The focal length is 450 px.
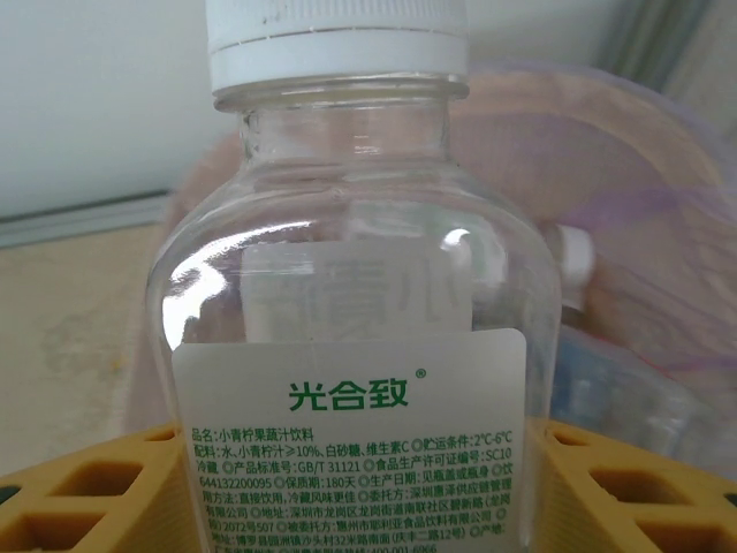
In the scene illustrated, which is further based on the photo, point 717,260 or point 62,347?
point 62,347

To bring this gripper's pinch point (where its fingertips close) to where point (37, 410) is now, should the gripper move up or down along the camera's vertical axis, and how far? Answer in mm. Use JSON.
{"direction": "down", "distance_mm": 121}

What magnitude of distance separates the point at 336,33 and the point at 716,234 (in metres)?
0.174

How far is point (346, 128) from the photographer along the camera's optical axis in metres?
0.074

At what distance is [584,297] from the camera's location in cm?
25.8

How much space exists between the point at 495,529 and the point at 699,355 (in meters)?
0.144

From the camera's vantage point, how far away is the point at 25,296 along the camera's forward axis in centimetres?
58.1

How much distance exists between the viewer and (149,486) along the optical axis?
0.211 feet

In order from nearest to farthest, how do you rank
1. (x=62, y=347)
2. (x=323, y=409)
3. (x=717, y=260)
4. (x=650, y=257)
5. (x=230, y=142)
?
(x=323, y=409) < (x=717, y=260) < (x=650, y=257) < (x=230, y=142) < (x=62, y=347)

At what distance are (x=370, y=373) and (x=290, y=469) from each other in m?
0.019

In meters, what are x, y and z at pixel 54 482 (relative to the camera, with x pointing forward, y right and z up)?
(0.065, -0.045, -0.030)

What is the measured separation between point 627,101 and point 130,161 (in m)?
0.633

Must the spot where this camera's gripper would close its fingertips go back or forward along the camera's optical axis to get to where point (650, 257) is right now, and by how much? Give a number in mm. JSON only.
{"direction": "forward", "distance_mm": 104}

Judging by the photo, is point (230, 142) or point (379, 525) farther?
point (230, 142)

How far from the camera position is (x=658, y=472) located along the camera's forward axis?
0.069 m

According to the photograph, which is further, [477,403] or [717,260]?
[717,260]

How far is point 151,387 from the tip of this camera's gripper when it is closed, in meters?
0.139

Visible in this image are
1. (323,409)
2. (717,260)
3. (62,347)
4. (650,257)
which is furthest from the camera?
(62,347)

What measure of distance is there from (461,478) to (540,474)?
16mm

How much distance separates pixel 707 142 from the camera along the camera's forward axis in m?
0.183

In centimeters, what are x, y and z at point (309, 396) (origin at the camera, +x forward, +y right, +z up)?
(6.6, -0.8, -1.8)

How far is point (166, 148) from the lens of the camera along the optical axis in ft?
2.034

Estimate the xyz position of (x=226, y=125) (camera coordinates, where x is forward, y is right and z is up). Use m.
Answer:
(0.590, -0.182, 0.194)

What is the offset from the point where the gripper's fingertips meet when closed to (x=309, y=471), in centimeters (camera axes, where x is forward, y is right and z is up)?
(-2.6, -0.9, 0.4)

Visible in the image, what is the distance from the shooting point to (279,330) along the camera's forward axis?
6.6cm

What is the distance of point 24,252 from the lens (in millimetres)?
614
